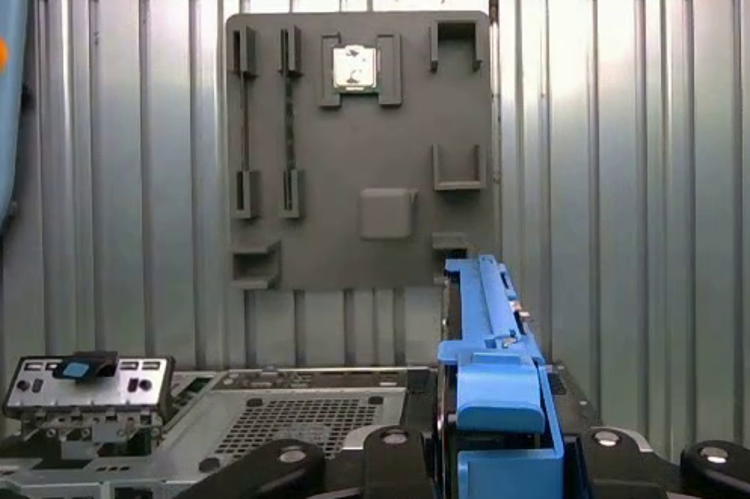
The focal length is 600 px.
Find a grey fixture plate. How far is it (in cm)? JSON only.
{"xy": [356, 153], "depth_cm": 46.7}
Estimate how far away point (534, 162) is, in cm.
48.5
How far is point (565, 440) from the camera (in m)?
0.12
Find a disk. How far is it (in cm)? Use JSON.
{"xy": [486, 327], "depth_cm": 17.2}
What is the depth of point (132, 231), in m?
0.47
